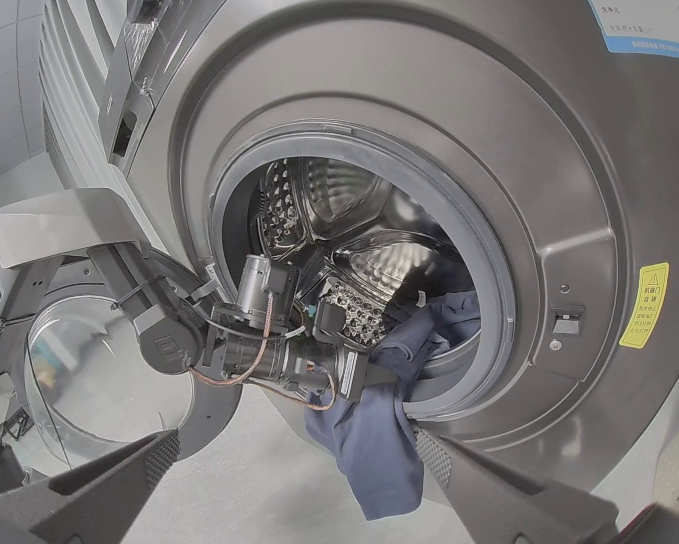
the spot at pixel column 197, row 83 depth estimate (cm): 16.6
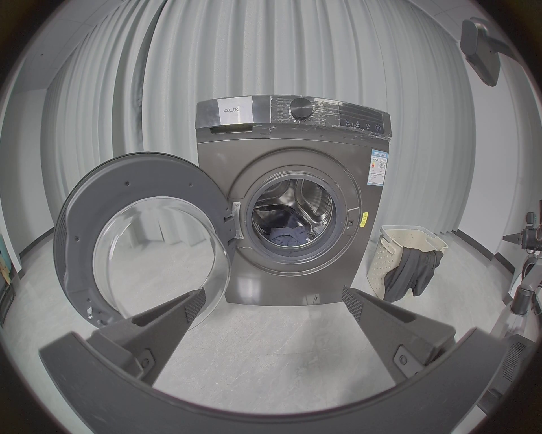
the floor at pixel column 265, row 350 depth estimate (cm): 45.8
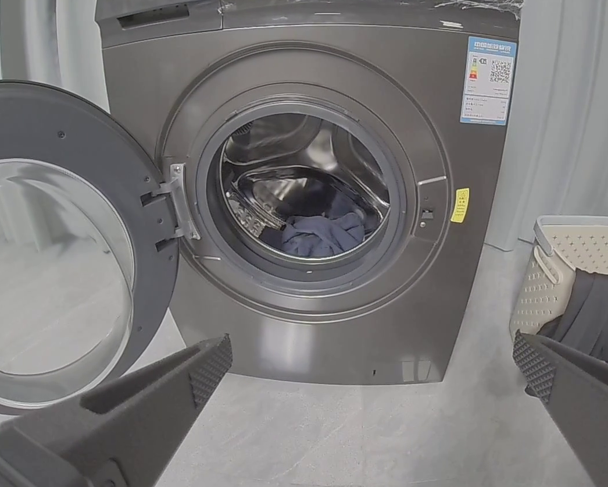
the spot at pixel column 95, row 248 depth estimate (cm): 38.3
